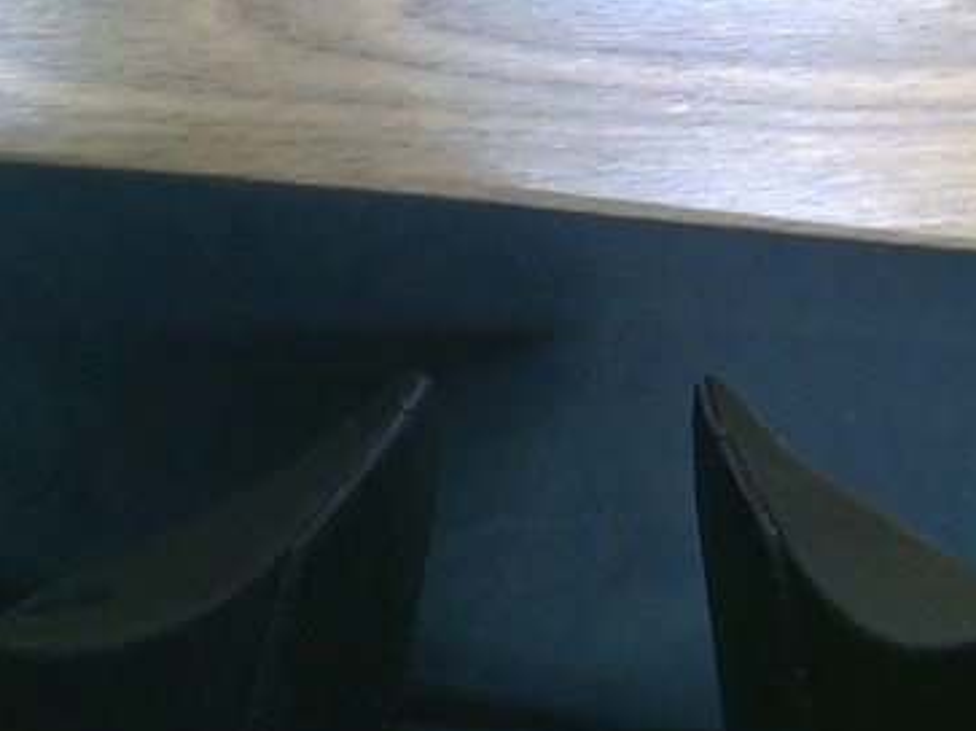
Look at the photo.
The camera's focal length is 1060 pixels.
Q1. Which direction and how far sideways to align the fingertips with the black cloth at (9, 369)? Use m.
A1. Left: 0.065 m.

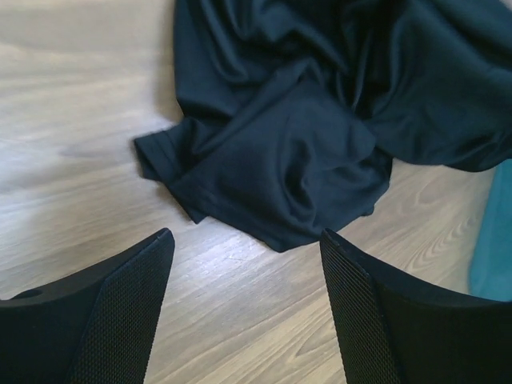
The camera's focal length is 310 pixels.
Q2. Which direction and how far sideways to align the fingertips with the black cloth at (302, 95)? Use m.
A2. Right: 0.037 m.

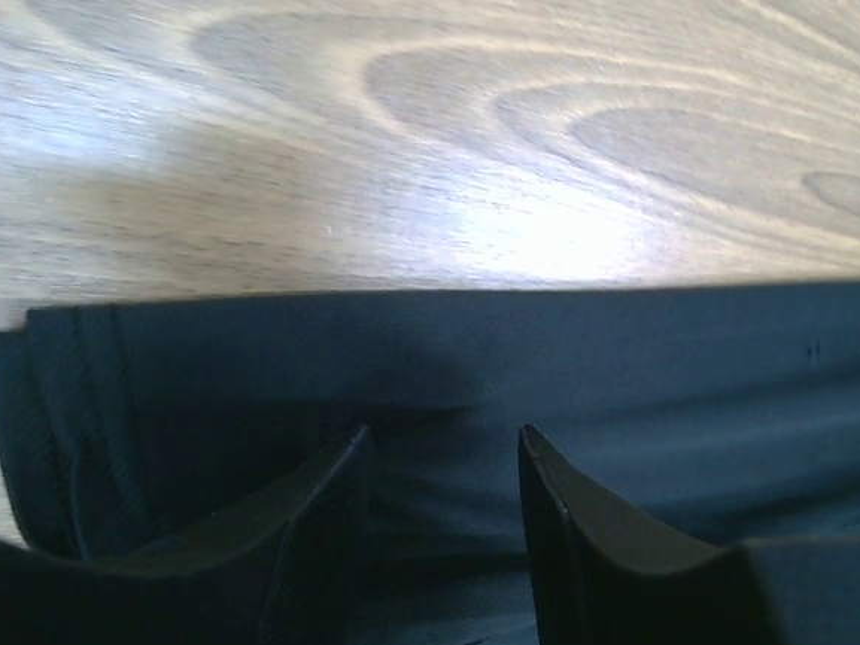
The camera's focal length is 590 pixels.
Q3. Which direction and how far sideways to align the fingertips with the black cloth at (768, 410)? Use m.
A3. Right: 0.117 m.

